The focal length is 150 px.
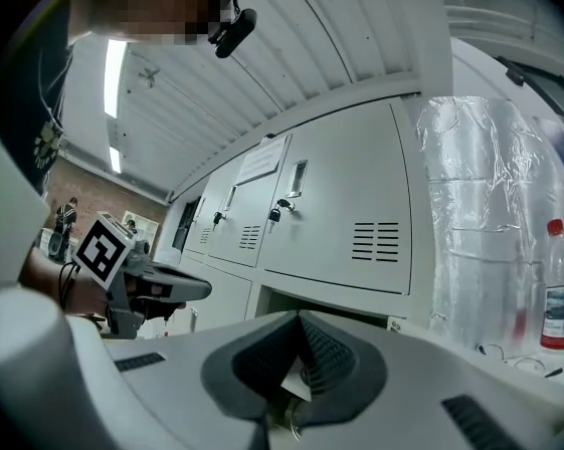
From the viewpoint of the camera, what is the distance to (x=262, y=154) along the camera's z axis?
514 mm

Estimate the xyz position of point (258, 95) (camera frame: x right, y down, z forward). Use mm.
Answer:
(-256, -1297, 1288)

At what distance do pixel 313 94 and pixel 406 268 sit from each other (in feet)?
5.344

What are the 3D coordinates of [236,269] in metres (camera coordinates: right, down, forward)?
(-0.116, 0.112, 0.372)

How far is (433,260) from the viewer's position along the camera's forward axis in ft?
0.456

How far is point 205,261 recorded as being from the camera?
49.9 cm

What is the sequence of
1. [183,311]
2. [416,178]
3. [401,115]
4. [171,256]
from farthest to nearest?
1. [171,256]
2. [183,311]
3. [401,115]
4. [416,178]

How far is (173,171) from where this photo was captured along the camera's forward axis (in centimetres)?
287.9

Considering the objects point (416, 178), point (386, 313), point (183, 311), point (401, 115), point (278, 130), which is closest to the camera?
point (386, 313)

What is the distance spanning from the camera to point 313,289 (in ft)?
0.762

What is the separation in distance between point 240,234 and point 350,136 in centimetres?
36.9

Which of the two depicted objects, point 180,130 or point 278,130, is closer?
point 278,130

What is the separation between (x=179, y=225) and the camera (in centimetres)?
370.3

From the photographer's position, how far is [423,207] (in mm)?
168

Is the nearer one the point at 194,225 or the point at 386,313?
the point at 386,313

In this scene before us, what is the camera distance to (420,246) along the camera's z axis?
15.6cm

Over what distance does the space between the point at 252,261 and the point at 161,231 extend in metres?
4.615

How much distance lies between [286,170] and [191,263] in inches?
20.51

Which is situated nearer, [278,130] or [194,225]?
[194,225]

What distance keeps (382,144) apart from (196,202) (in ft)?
12.891

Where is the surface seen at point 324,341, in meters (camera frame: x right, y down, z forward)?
(0.023, 0.065, 0.070)

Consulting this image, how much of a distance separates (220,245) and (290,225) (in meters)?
0.270

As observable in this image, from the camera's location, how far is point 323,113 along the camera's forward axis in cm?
111.5
